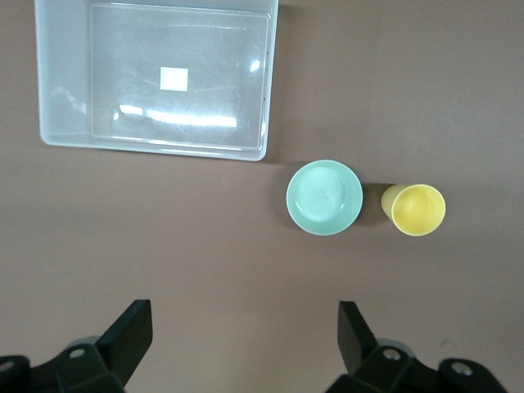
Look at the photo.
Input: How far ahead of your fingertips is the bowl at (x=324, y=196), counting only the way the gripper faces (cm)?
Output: 38.3 centimeters
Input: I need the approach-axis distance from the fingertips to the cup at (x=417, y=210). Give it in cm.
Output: 34.8 centimeters
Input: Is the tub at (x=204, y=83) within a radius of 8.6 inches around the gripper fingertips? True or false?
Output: false
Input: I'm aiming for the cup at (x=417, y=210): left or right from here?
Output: right
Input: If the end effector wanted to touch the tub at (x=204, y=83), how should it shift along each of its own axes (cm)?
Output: left 8.9 centimeters; up 22.2 centimeters; forward 37.5 centimeters
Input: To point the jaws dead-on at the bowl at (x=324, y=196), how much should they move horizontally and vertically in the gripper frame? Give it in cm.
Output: right 11.2 centimeters; up 3.4 centimeters
